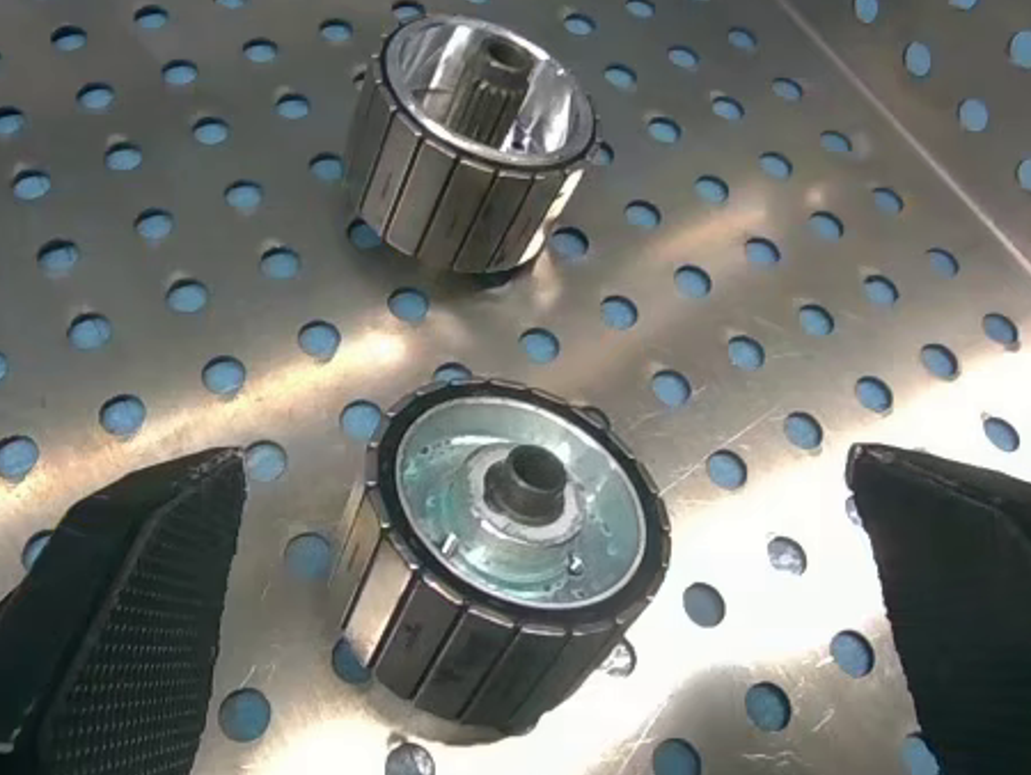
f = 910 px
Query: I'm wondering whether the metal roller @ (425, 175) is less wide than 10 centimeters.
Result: yes
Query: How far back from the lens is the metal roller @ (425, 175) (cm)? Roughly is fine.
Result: 16
